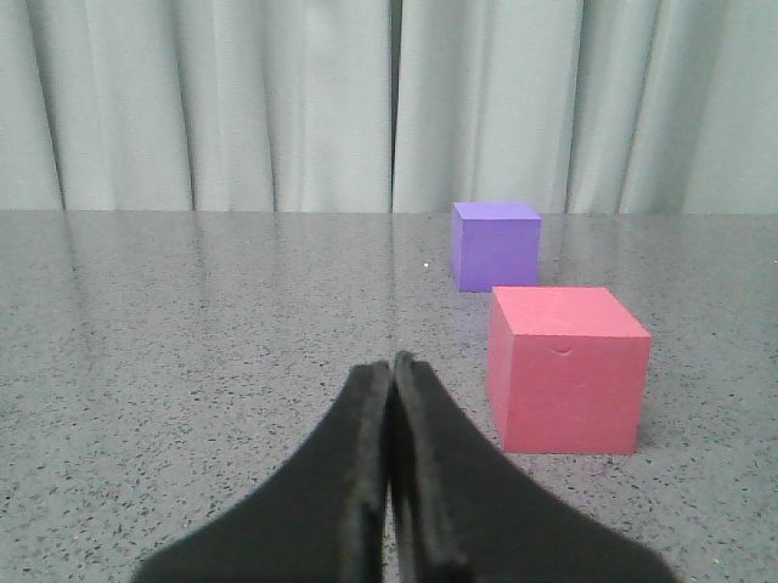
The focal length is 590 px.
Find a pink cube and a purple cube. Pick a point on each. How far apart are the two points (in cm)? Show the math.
Pink cube: pixel (568, 349), depth ≈ 25.7 cm
Purple cube: pixel (495, 236), depth ≈ 45.5 cm
Offset across the image ≈ 5.8 cm
Depth offset = 45.5 − 25.7 = 19.8 cm
Total distance = √(offset across the image² + depth offset²) = √(5.8² + 19.8²) = 20.6 cm
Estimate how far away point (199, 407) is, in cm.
30.9
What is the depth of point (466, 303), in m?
0.45
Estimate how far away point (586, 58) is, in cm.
67.7
